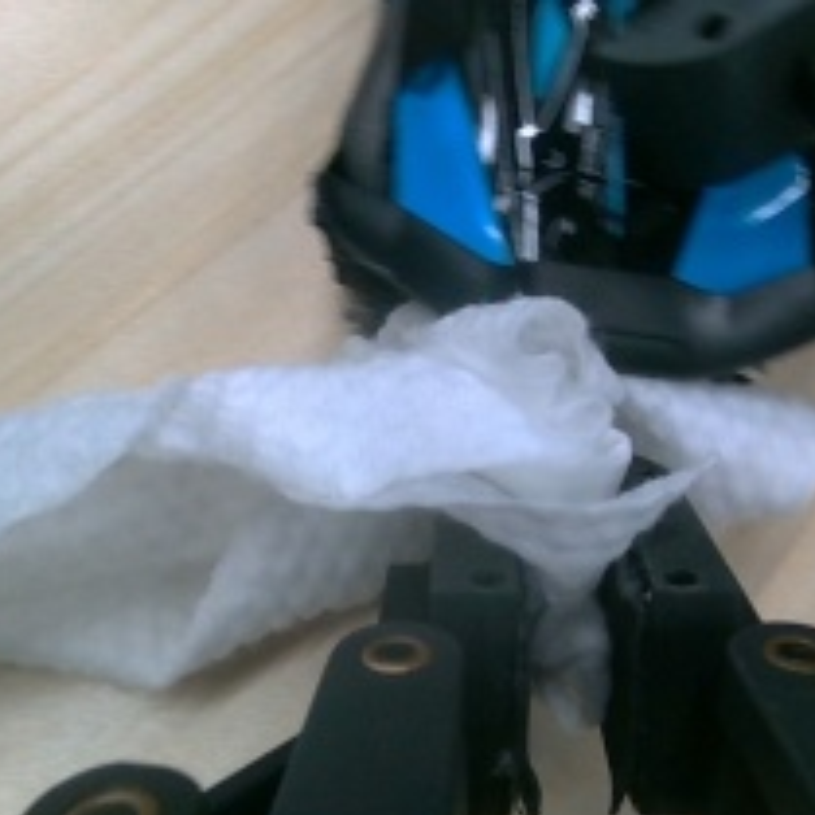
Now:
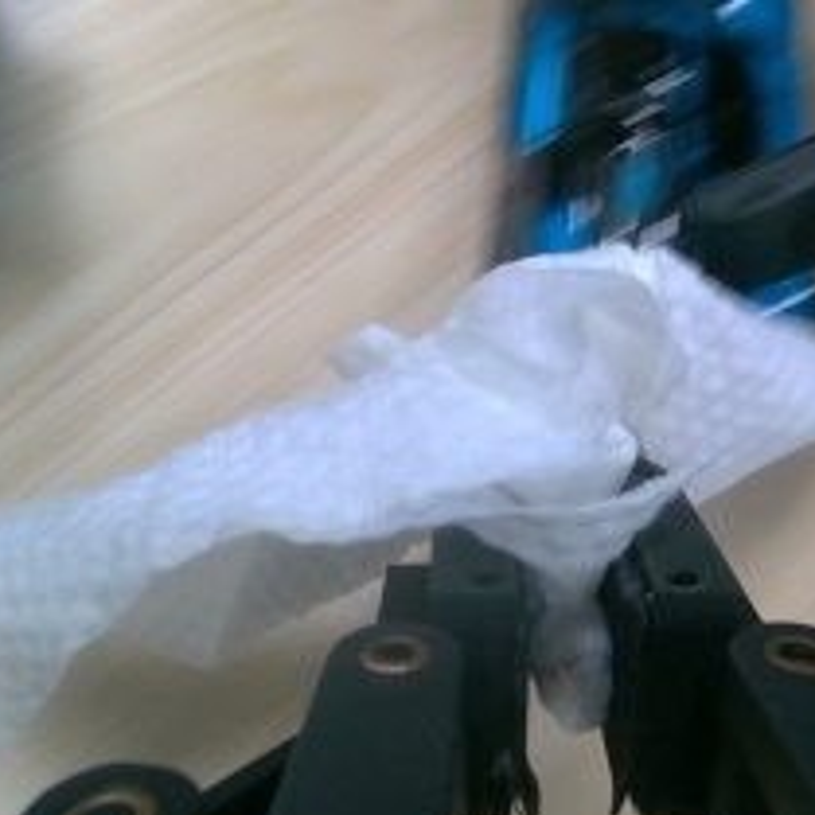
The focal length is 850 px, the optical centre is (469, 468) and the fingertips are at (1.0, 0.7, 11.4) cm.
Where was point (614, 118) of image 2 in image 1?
out of view
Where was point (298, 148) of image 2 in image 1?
[102, 21]
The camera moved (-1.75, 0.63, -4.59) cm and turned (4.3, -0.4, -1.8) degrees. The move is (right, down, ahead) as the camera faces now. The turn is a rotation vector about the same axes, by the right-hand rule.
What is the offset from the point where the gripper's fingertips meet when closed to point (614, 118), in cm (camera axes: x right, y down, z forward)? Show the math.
In image 1: out of view, so can't triangulate
Depth by eye ~ 16.4 cm
Right of the camera = (x - centre x) * depth / focal length = (614 - 469) * 16.4 / 850 = 2.8 cm
Down from the camera = (y - centre y) * depth / focal length = (118 - 468) * 16.4 / 850 = -6.8 cm
Offset = (right, down, depth) - fingertips = (2.8, -6.8, 16.4) - (1.0, 0.7, 11.4) = (1.8, -7.5, 5.0) cm
Is that point where the fingertips would close? no
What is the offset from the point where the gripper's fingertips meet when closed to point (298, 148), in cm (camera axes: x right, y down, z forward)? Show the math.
In image 1: (102, 21)
Lens distortion: small
With the camera's turn undone = (102, 21) rotated by (-4.3, 0.4, 1.8) degrees = (135, 90)
Disparity in x = 135 - 298 = -163 px
Pixels from centre = 135 - 469 = -334 px
Depth = (focal length * move right - pixels from centre * move ahead) / disparity = (850 * (-1.75) - (-334) * (-4.59)) / (-163) = (-1487.5 - 1533.06) / (-163) = -3020.56 / (-163) = 18.5 cm
Right of the camera = (x - centre x) * depth / focal length = (298 - 469) * 18.5 / 850 = -3.7 cm
Down from the camera = (y - centre y) * depth / focal length = (148 - 468) * 18.5 / 850 = -7.0 cm
Offset = (right, down, depth) - fingertips = (-3.7, -7.0, 18.5) - (1.0, 0.7, 11.4) = (-4.7, -7.7, 7.1) cm
Is that point where the fingertips would close? no
